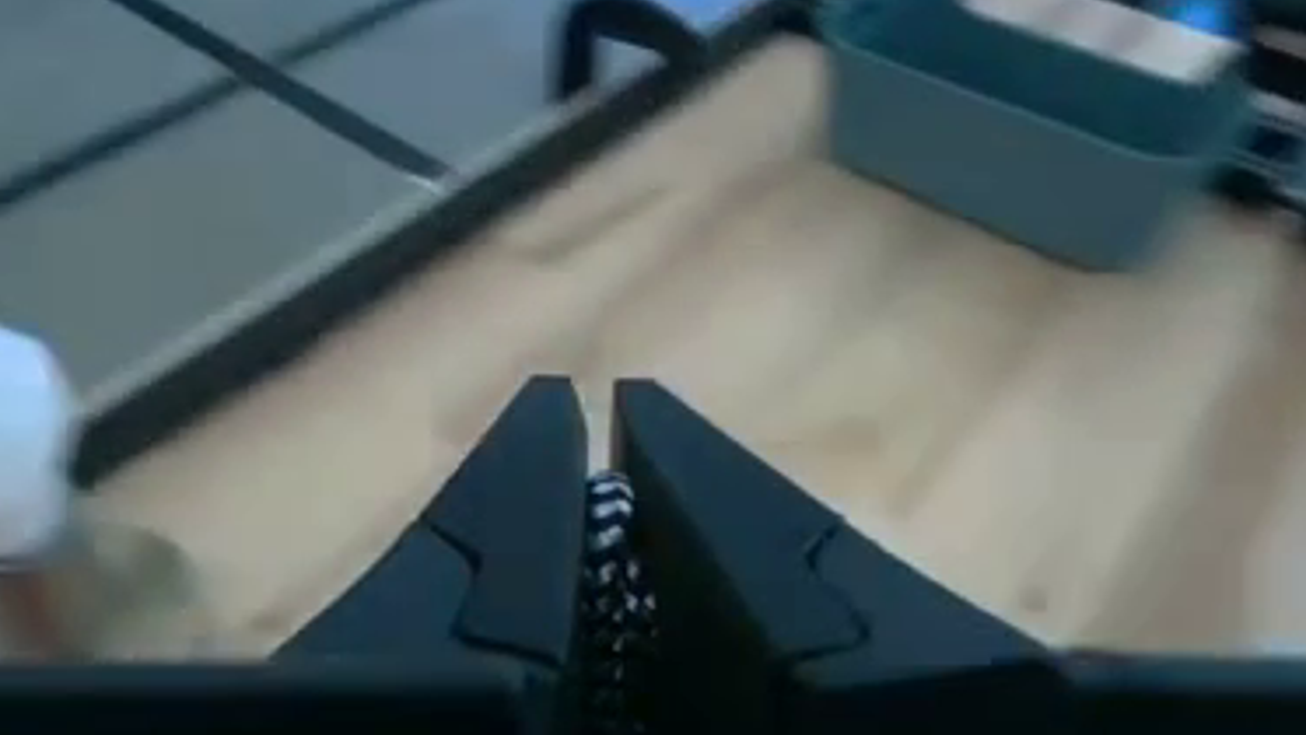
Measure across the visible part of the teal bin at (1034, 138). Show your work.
Real size ~ 19.3 cm
Edges: (831, 50), (1207, 183)
Size in the image = sqrt((1207 - 831)**2 + (183 - 50)**2) = 399 px
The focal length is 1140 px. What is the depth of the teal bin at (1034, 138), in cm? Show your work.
Depth = focal length * real size / size in the image = 1140 * 19.3 / 399 = 55.1 cm
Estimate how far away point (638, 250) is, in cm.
60.3
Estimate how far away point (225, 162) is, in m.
2.258
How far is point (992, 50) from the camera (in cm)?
70.8
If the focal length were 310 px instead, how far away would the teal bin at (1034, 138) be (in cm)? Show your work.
Depth = focal length * real size / size in the image = 310 * 19.3 / 399 = 15.0 cm
